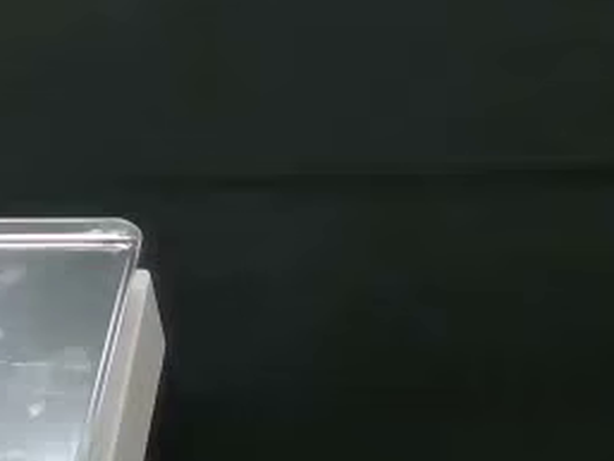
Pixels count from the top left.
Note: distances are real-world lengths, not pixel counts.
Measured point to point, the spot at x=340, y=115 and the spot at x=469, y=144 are 3.1 in apart.
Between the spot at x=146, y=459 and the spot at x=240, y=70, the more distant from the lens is the spot at x=240, y=70.
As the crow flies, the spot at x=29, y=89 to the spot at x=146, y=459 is 12.2 in.
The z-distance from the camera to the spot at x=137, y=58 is 35.8 in.
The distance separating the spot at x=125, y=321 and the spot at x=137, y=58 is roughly 12.1 in.
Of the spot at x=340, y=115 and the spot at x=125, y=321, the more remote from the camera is the spot at x=340, y=115.
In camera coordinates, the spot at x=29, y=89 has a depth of 35.0 in.
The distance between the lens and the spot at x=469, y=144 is 32.5 in.
